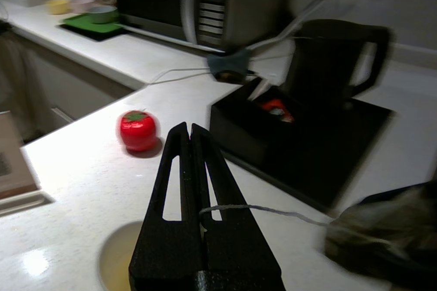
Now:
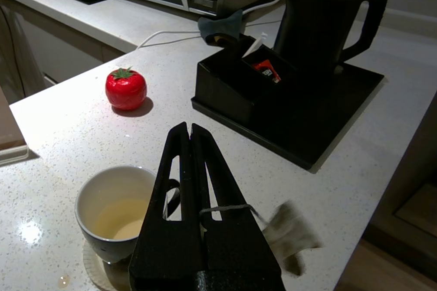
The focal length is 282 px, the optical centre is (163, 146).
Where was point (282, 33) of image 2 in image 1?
[291, 74]
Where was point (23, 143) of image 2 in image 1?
[38, 188]
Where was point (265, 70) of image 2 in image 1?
[276, 109]
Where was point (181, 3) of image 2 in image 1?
[188, 40]
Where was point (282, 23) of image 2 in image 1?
[291, 65]
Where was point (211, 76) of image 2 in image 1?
[224, 118]
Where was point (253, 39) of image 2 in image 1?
[262, 78]
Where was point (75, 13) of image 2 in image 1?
[85, 50]
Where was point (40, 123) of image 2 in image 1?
[54, 166]
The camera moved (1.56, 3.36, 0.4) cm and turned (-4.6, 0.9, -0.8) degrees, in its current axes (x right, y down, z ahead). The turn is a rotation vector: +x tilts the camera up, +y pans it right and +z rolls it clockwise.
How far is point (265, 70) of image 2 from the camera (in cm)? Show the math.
In image 1: (276, 109)
Lens distortion: small
Without the rotation = (276, 109) rotated by (4.6, -0.9, 0.8) degrees = (273, 88)
Shift in y = 88 − 70 = 18 px
Pixels from centre = 88 − 146 = -58 px
Depth = (focal length × move down − pixels from centre × move ahead) ÷ shift = (282 × 3.36 − (-58) × 0.4) ÷ 18 = (947.52 − (-23.2)) ÷ 18 = 970.72 ÷ 18 = 53.9 cm
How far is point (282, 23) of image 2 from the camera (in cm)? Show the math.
In image 1: (291, 65)
Lens distortion: small
Without the rotation = (291, 65) rotated by (4.6, -0.9, 0.8) degrees = (290, 42)
Shift in y = 42 − 23 = 19 px
Pixels from centre = 42 − 146 = -104 px
Depth = (focal length × move down − pixels from centre × move ahead) ÷ shift = (282 × 3.36 − (-104) × 0.4) ÷ 19 = (947.52 − (-41.6)) ÷ 19 = 989.12 ÷ 19 = 52.1 cm
